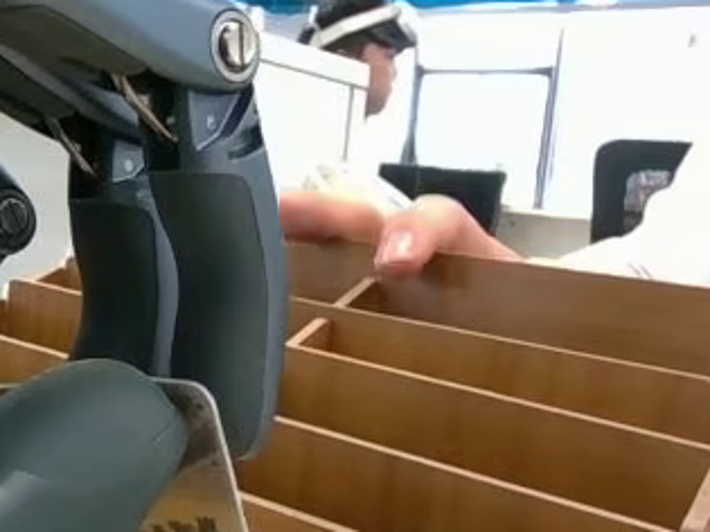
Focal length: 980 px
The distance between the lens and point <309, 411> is 9 inches.
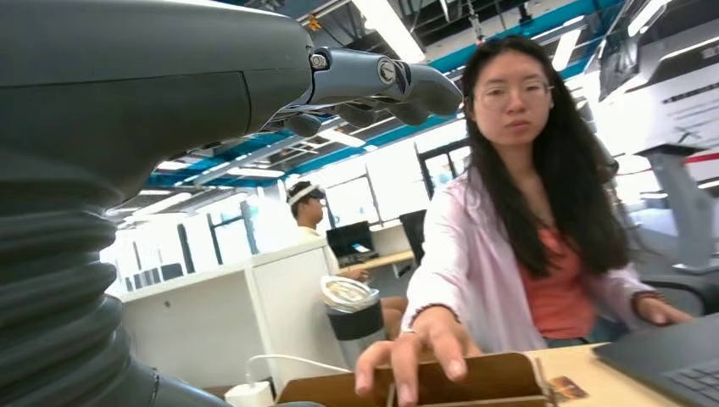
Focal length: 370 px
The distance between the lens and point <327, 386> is 11 inches.
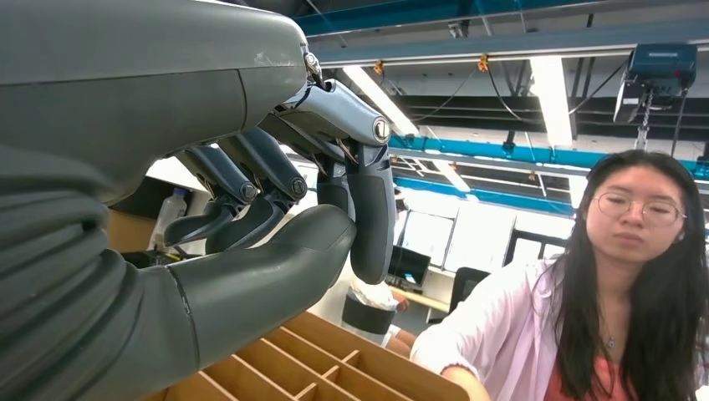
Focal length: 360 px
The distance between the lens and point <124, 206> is 38 inches.
